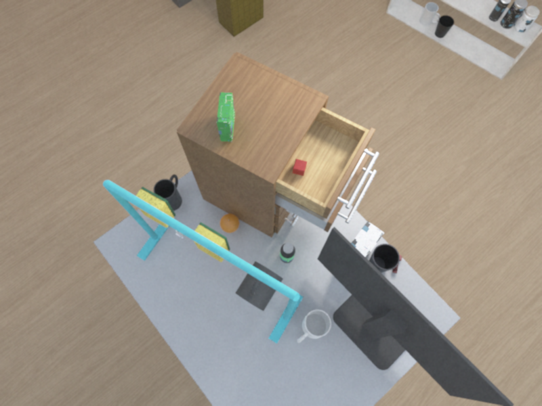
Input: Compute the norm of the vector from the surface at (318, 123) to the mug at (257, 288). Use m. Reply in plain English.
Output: Roughly 0.46 metres in a straight line.
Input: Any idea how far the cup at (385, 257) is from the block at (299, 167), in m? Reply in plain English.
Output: Around 0.49 metres, point to point.
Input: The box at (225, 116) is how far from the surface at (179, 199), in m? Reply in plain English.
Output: Roughly 0.53 metres.
